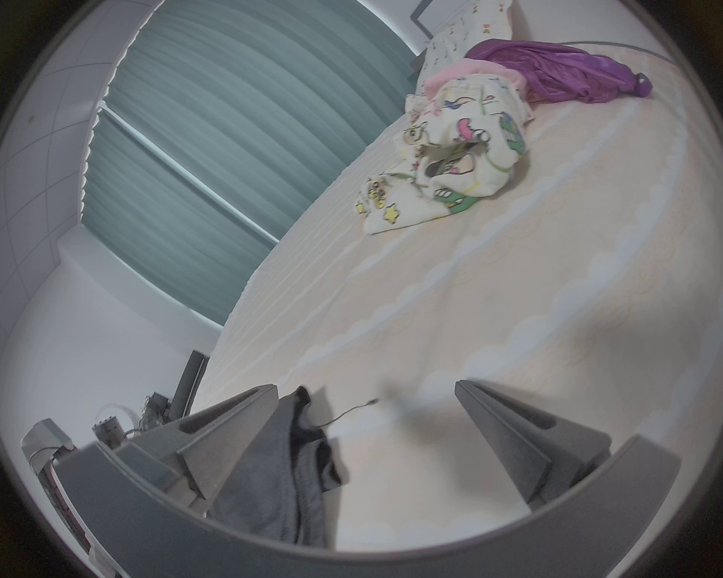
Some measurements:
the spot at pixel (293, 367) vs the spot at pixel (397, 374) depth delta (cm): 9.9
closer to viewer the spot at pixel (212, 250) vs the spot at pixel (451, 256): spot at pixel (451, 256)
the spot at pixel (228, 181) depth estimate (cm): 120.2
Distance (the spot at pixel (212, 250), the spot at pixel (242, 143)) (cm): 100.3
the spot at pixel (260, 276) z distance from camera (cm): 95.6
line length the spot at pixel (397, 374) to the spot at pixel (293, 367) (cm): 15.1
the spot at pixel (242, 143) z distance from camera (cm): 104.8
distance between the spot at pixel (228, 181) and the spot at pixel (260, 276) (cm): 94.2
